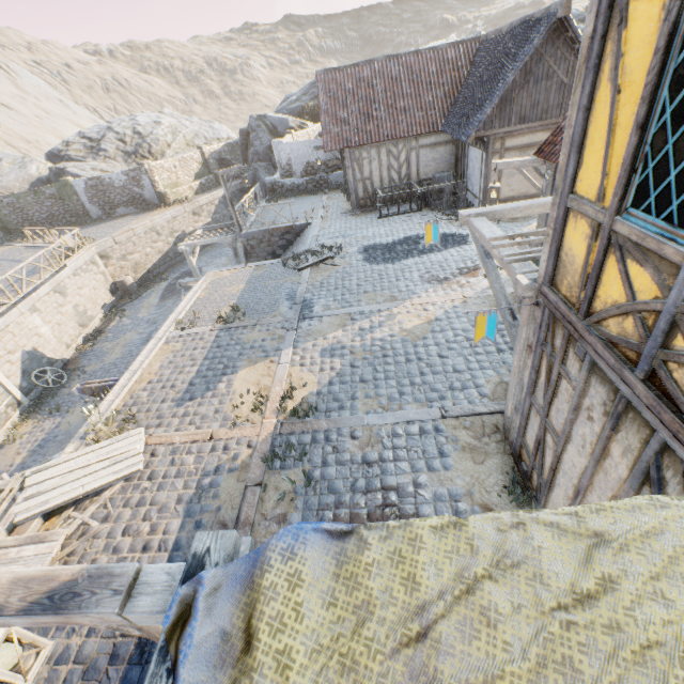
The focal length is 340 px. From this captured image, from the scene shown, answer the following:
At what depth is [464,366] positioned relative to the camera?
24.0 ft

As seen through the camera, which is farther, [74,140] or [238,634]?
[74,140]

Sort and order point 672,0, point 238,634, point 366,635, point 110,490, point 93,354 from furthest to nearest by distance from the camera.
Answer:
point 93,354, point 110,490, point 672,0, point 238,634, point 366,635

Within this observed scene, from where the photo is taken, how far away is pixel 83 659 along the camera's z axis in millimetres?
4262

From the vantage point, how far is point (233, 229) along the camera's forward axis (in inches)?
771

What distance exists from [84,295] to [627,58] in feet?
77.1

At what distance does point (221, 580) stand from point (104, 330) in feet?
69.3

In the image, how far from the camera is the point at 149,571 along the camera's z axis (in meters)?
2.11

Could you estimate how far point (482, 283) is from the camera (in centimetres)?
991

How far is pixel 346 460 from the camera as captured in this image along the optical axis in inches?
234

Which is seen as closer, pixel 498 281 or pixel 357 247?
pixel 498 281

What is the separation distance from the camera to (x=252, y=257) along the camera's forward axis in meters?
18.9

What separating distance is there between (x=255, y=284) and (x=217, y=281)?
193 cm

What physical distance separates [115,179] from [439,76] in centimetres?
2422

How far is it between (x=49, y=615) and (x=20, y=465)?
13724mm

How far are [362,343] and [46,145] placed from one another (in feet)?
219

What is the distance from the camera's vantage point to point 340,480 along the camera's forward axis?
222 inches

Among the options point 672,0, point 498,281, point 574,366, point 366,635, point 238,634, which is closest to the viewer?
point 366,635

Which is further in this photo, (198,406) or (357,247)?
(357,247)

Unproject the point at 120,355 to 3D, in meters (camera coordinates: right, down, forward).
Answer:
(-10.68, 0.64, 16.47)

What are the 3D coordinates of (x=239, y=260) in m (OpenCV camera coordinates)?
(-5.76, -4.61, 19.30)

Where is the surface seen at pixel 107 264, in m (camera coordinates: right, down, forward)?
(-14.85, -4.91, 21.66)

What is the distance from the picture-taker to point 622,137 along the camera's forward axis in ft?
7.94
